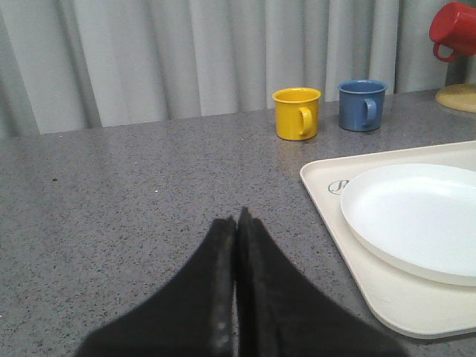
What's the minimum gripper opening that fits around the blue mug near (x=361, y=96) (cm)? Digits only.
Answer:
7
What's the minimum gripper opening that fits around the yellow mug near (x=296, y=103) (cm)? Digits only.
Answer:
7
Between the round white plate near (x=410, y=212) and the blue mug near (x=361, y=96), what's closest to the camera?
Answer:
round white plate
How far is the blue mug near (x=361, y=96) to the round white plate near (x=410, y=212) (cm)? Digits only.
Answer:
23
